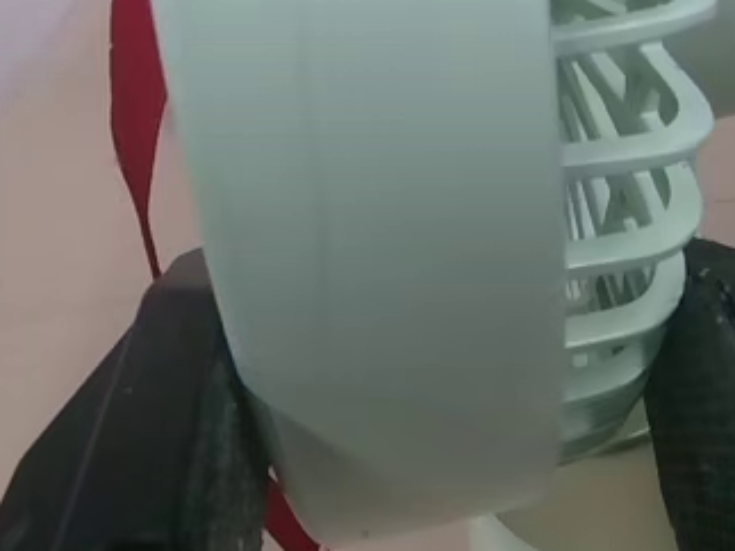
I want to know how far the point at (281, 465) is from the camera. 3in
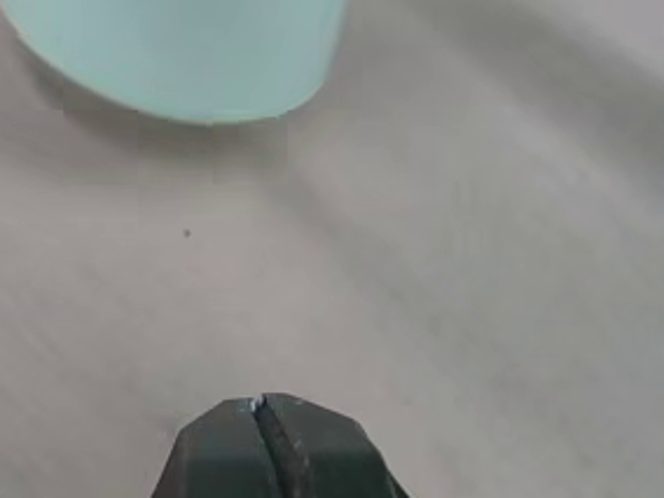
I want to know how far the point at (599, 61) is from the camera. 14in
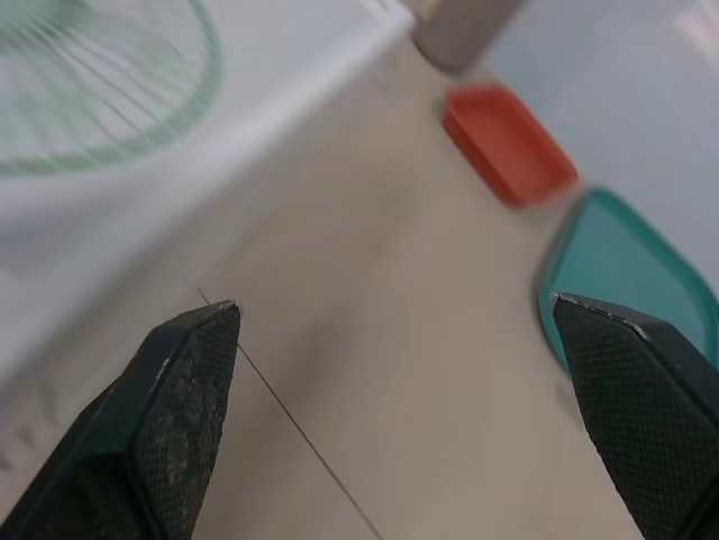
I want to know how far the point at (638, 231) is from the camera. 17in
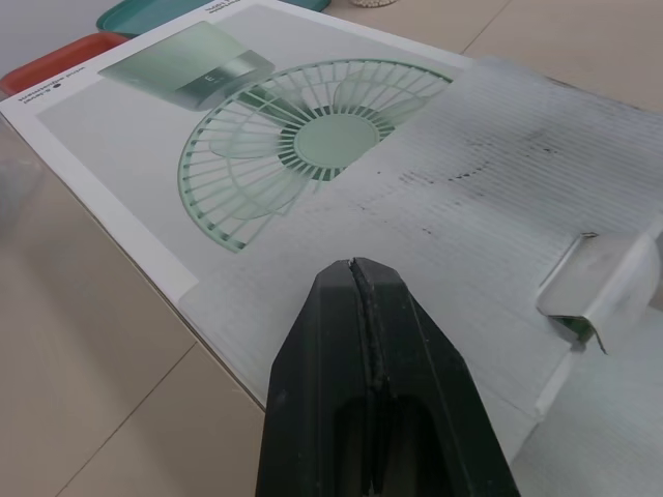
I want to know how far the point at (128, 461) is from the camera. 7in
